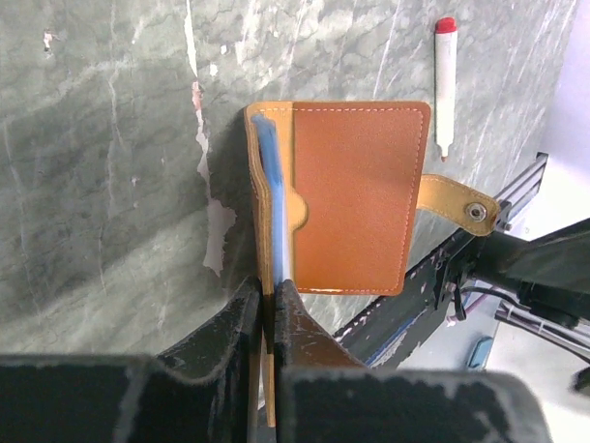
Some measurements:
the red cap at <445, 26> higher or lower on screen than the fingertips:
higher
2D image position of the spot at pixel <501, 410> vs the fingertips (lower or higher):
lower
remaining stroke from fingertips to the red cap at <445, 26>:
7.7in
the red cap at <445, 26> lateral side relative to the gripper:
right
